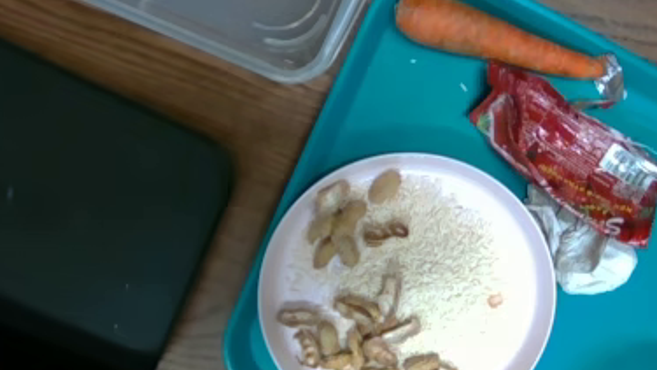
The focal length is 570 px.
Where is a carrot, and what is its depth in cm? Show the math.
Location: (440, 21)
Opposite edges: (399, 6), (579, 78)
Size in the image = √((579 - 399)² + (78 - 6)²) = 194 px
Actual size ≈ 11.5 cm
Depth = focal length × actual size / size in the image = 570 × 11.5 / 194 = 33.8 cm
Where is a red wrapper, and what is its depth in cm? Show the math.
Location: (573, 155)
Opposite edges: (489, 96), (653, 212)
Size in the image = √((653 - 489)² + (212 - 96)²) = 201 px
Actual size ≈ 12.2 cm
Depth = focal length × actual size / size in the image = 570 × 12.2 / 201 = 34.6 cm
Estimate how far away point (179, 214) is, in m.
0.359
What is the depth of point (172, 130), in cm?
34.9
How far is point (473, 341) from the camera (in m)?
0.377
